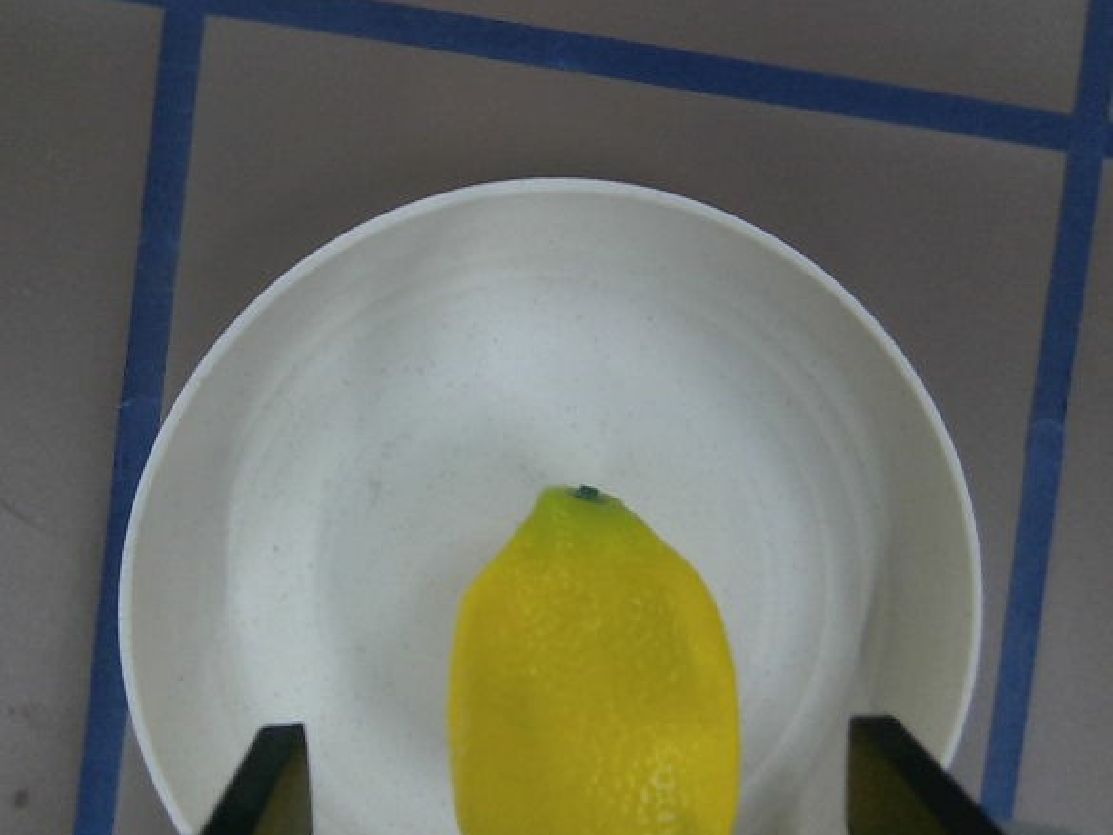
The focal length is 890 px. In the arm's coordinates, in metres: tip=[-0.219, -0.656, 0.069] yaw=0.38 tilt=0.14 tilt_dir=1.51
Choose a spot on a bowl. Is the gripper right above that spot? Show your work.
Bowl: pixel (496, 344)
Spot straight below the gripper: (571, 738)
Gap right in the image ≈ -0.010 m
Gap up in the image ≈ 0.078 m
Image right, in the arm's axes = (cos(yaw), sin(yaw)) = (cos(0.38), sin(0.38)) = (0.929, 0.371)
Image up, in the arm's axes = (-sin(yaw), cos(yaw)) = (-0.371, 0.929)
Move = gap right · image right + gap up · image up = -0.010 · (0.929, 0.371) + 0.078 · (-0.371, 0.929) = (-0.038, 0.069) m
Goal = tip + move = (-0.219, -0.656) + (-0.038, 0.069) = (-0.257, -0.587) m
Distance to move = √((-0.038)² + 0.069²) = 0.079 m
Lined up (within 0.02 m)? 0.079 ≥ 0.02, so no
